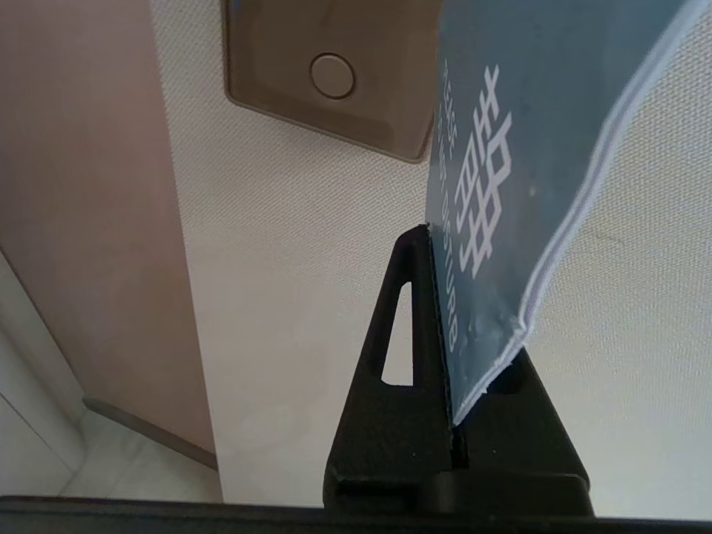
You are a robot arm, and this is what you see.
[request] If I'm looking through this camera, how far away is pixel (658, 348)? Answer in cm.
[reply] 22.2 cm
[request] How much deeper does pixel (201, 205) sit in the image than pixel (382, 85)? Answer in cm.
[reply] 9.6 cm
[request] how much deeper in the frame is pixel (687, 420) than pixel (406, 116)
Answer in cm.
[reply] 10.4 cm
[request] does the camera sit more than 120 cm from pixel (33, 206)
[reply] Nope
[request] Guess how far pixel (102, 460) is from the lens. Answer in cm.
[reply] 88.8 cm
